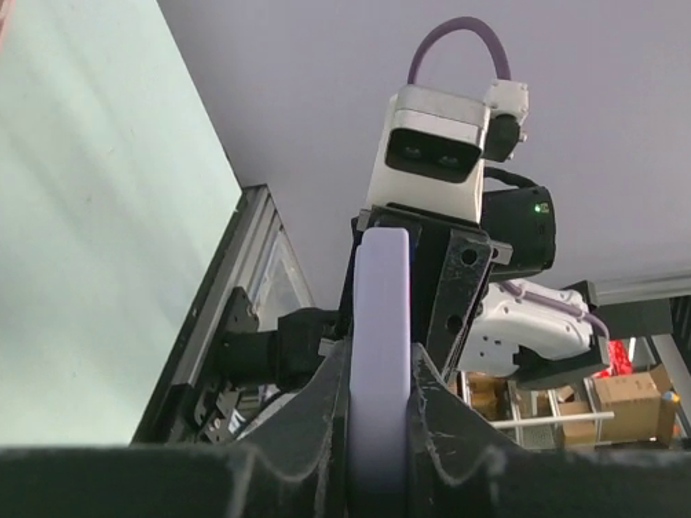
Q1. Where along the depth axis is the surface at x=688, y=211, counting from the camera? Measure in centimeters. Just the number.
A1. 81.1

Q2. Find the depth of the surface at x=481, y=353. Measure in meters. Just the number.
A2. 0.548

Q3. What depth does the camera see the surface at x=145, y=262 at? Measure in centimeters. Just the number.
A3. 52.4

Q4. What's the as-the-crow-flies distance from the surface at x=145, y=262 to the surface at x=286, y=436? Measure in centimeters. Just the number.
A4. 47.7

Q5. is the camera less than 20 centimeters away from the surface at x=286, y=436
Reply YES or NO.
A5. YES

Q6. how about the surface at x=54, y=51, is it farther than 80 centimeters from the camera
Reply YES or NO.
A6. NO

